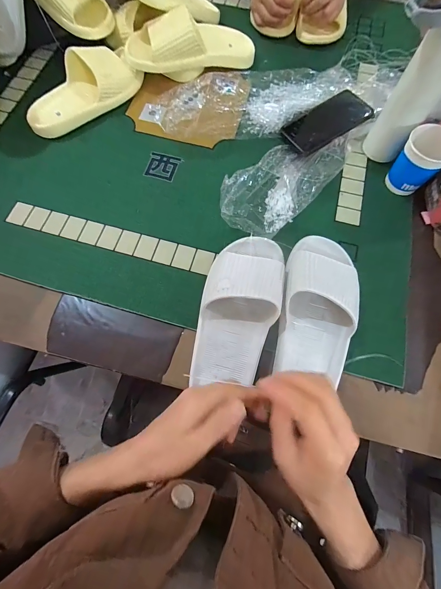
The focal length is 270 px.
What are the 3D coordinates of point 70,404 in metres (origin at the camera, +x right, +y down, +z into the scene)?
(-0.563, 0.413, 1.018)

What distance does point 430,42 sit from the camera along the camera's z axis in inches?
13.08

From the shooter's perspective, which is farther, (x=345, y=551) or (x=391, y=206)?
(x=391, y=206)

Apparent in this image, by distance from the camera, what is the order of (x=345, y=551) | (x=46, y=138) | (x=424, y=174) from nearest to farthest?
(x=345, y=551) → (x=424, y=174) → (x=46, y=138)

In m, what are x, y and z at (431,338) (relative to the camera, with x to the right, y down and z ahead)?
(0.299, 0.062, 0.384)

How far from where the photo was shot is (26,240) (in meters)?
0.442

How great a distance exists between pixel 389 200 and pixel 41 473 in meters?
0.599

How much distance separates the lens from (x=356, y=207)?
45.8cm

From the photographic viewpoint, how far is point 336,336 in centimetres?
35.4

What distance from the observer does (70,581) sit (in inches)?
5.99

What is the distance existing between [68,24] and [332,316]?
70.5cm

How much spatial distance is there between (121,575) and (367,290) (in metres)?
0.413

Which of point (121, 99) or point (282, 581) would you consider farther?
point (121, 99)

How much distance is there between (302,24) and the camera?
0.582m

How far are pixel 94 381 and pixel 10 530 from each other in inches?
34.17

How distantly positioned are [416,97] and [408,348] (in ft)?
1.150

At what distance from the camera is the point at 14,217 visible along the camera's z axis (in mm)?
441

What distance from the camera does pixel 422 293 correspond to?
0.407m

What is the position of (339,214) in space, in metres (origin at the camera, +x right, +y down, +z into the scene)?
(0.200, -0.134, 0.453)

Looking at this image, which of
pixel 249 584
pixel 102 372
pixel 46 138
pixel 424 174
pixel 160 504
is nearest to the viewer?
pixel 249 584

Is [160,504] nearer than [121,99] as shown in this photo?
Yes

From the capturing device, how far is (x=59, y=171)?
0.478m

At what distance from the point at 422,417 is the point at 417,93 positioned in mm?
440
